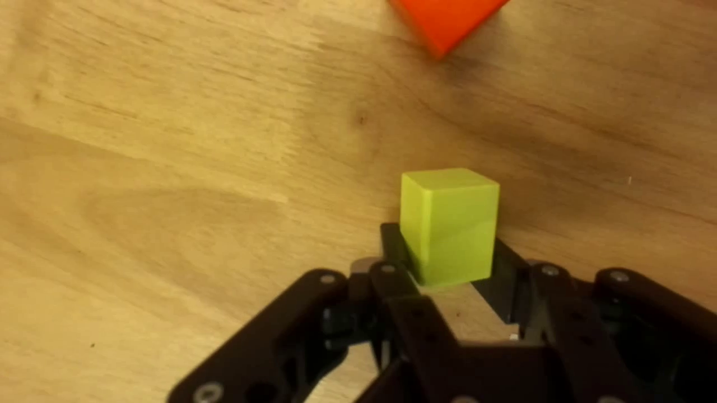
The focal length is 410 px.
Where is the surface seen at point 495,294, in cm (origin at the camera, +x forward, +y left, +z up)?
(13.9, -4.6, -3.1)

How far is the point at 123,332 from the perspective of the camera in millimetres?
207

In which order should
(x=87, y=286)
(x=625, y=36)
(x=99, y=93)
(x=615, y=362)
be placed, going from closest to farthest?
(x=615, y=362) < (x=625, y=36) < (x=99, y=93) < (x=87, y=286)

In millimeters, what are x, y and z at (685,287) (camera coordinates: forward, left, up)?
(163, -129, -33)

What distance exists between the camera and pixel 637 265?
0.164 meters

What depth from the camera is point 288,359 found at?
9.4cm

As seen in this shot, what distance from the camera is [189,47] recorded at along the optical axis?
16.4 cm

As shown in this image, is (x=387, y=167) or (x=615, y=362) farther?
(x=387, y=167)

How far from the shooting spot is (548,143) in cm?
15.6

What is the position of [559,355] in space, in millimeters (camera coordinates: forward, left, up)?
(82, -40, -30)

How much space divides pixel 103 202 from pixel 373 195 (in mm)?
125

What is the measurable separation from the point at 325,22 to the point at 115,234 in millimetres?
136

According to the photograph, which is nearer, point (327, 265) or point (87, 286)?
point (327, 265)

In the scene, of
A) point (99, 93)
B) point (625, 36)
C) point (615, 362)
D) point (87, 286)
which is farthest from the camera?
point (87, 286)

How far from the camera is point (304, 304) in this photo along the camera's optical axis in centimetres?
10.7

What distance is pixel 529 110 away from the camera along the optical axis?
154mm

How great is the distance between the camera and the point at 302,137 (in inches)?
6.61

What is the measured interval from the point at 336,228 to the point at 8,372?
8.04 inches

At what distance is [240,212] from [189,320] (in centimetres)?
6.4

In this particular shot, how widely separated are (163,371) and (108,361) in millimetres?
30

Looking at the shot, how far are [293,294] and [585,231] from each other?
4.70 inches

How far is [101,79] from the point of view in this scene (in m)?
0.173

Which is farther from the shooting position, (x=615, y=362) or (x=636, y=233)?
(x=636, y=233)
